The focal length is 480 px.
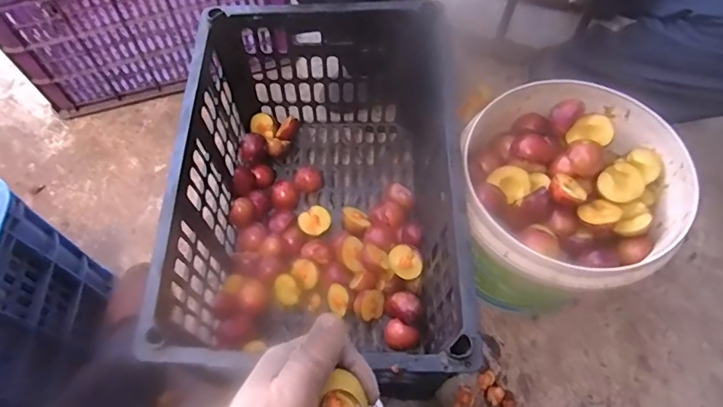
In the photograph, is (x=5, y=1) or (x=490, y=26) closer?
(x=5, y=1)

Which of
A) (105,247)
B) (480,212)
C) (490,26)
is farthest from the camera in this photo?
(490,26)

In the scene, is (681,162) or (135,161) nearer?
(681,162)

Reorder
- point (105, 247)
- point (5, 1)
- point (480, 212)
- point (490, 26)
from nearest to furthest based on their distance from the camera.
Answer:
1. point (480, 212)
2. point (5, 1)
3. point (105, 247)
4. point (490, 26)

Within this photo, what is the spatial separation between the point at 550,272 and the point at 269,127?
1.762 ft

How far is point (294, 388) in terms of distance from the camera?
27.9 centimetres

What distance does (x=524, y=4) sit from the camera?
3.549 feet

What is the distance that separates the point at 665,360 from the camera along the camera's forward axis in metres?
0.76

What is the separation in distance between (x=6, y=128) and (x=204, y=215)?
0.62 metres

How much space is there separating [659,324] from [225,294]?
0.66 m

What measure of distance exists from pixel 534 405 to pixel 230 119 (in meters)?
0.63

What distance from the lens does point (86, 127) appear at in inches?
36.89

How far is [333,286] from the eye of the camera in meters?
0.74

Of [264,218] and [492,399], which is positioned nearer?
[492,399]

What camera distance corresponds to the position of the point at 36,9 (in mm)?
731

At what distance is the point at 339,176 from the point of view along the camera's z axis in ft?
2.88

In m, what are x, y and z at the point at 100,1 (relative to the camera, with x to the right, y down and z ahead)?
(-0.422, -0.327, 0.748)

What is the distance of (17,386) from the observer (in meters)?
0.55

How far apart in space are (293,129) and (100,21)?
371 millimetres

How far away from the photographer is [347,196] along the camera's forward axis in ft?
2.80

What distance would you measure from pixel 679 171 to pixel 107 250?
2.823ft

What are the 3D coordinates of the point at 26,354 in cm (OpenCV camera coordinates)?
(-41.8, 18.9, 56.5)

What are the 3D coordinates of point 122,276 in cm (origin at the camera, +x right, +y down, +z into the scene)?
(-40.3, 12.3, 77.9)
